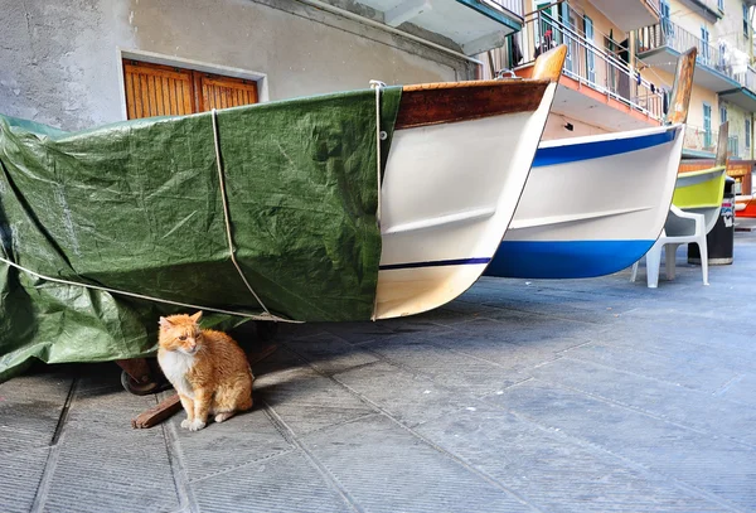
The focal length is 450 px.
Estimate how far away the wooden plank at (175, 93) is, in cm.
451.6
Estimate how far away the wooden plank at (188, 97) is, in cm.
461.3
